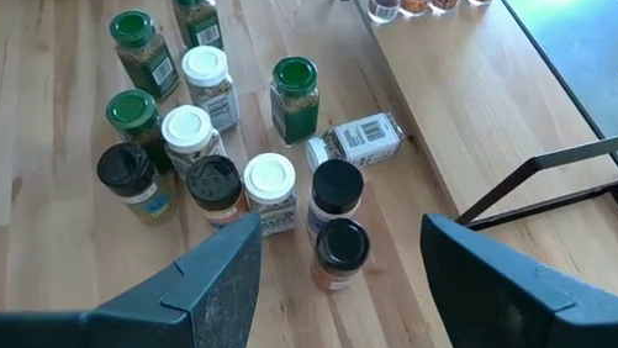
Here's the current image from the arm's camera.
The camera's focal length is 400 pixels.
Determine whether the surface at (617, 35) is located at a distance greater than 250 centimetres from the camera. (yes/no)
No.

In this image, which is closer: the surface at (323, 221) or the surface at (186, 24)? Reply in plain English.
When the surface at (323, 221) and the surface at (186, 24) are compared by distance to the camera, the closer is the surface at (323, 221).

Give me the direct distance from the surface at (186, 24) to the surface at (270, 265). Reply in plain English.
The distance separating the surface at (186, 24) and the surface at (270, 265) is roughly 30.2 centimetres.

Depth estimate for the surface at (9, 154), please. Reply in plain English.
The depth of the surface at (9, 154) is 46.3 centimetres.

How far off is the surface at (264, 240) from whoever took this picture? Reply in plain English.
From the viewpoint of this photo, the surface at (264, 240) is 43.5 centimetres away.

